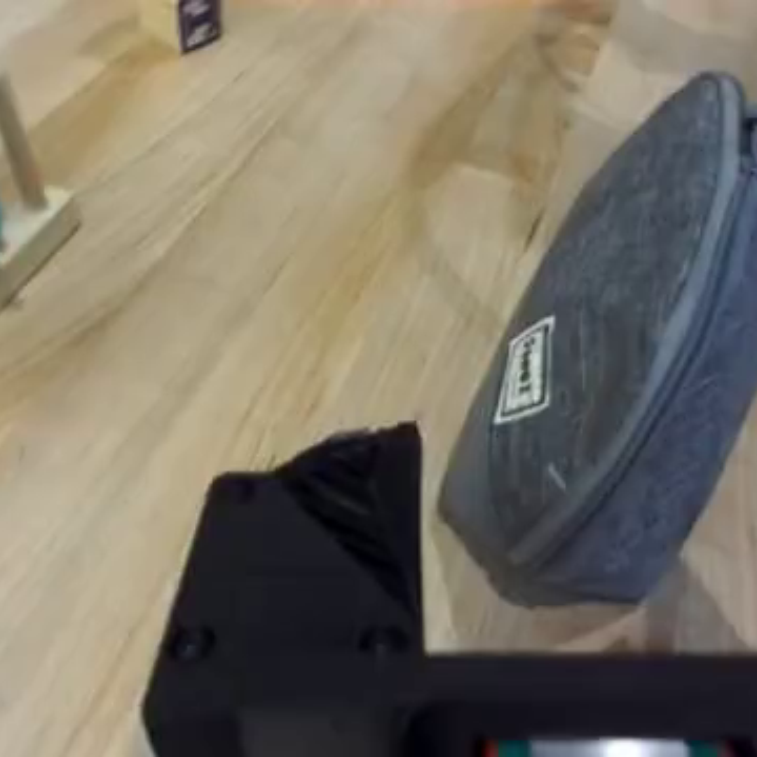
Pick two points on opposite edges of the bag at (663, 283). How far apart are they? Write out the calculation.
Actual span: about 19.5 cm
Endpoints: (524, 603), (744, 100)
Span in the image = sqrt((744 - 524)^2 + (603 - 100)^2) = 549 px
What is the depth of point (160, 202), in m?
0.329
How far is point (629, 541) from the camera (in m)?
0.209
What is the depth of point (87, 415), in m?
0.262
